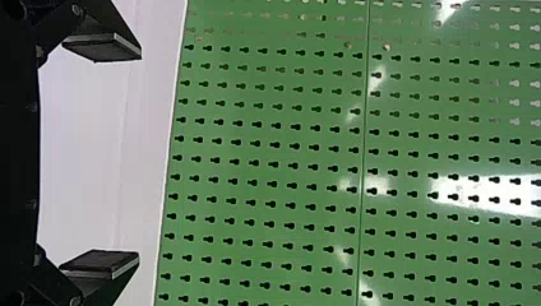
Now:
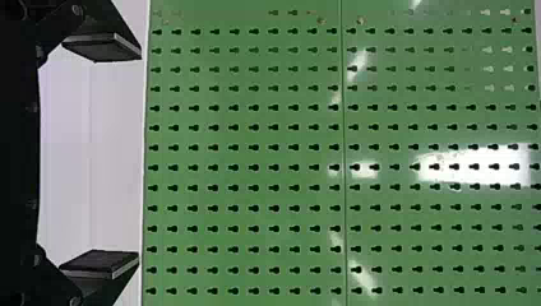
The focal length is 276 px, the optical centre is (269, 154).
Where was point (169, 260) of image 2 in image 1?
[183, 268]
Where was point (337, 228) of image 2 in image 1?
[350, 251]
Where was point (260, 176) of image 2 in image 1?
[278, 193]
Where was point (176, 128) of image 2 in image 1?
[200, 139]
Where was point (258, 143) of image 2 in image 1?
[278, 160]
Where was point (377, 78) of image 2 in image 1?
[399, 104]
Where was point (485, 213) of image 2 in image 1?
[504, 248]
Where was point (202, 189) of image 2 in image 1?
[220, 201]
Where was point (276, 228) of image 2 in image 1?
[289, 246]
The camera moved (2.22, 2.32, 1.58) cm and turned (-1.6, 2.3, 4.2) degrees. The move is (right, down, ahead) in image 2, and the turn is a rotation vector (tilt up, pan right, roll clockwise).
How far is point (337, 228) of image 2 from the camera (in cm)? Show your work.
Match in image 1: (350, 251)
Lens distortion: small
Without the rotation = (350, 251) rotated by (1.6, -2.3, -4.2) degrees = (344, 236)
Disparity in y = 236 − 228 = 8 px, too small to triangulate
Depth ≈ 68.4 cm
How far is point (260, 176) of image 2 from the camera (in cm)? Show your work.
Match in image 1: (278, 193)
Lens distortion: small
Without the rotation = (278, 193) rotated by (1.6, -2.3, -4.2) degrees = (269, 185)
Disparity in x = 269 − 260 = 9 px, too small to triangulate
Depth ≈ 67.6 cm
